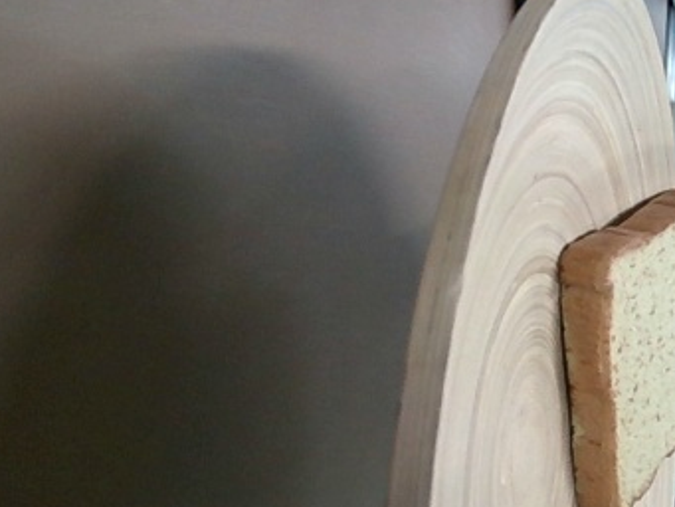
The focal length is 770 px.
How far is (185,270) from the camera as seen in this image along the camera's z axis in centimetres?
23.3

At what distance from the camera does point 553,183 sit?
0.22 metres

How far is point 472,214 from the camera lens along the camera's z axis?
13.4 cm

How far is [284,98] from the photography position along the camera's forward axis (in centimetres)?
27.4

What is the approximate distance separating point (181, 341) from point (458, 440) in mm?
95

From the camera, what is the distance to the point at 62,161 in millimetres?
192

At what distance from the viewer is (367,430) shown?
0.35 metres

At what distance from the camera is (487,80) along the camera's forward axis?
0.523 ft

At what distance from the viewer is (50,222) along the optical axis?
0.19 meters

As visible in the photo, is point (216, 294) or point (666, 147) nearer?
point (216, 294)

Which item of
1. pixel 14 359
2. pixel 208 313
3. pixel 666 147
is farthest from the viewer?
pixel 666 147

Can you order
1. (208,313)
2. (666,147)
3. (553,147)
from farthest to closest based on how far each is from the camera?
1. (666,147)
2. (208,313)
3. (553,147)

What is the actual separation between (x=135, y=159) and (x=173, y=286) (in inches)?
1.51

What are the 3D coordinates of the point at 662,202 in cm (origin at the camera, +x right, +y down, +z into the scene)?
(12.6, -2.0, 28.5)

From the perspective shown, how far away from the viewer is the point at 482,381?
0.19m

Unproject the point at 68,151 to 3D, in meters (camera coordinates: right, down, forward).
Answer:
(-0.062, -0.024, 0.193)

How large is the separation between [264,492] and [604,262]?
143 millimetres

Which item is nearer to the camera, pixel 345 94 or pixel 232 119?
pixel 232 119

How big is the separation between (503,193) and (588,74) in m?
0.06

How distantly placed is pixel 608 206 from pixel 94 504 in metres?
0.19

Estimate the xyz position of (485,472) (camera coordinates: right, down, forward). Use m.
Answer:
(0.038, 0.056, 0.193)

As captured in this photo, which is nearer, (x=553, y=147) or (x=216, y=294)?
(x=553, y=147)

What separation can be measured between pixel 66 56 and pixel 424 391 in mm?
122
